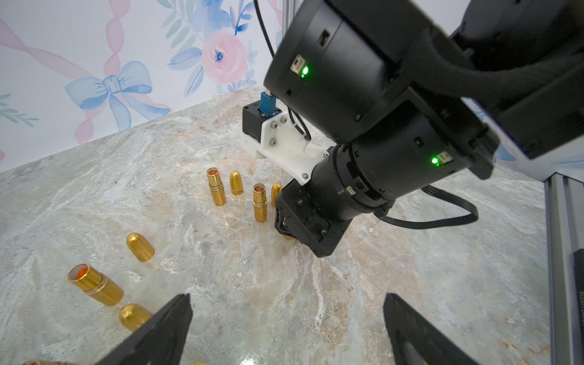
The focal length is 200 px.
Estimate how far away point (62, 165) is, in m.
0.362
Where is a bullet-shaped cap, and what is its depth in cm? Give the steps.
Pixel: (140, 247)
Edges: (129, 234), (150, 258)
Apparent span = sqrt((150 - 129)^2 + (258 - 234)^2) = 32 px
Real span: about 4.0 cm
Depth = focal length * real span / apparent span = 200 * 4.0 / 32 = 25.0 cm
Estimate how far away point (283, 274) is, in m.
0.255
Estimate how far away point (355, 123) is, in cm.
10.9
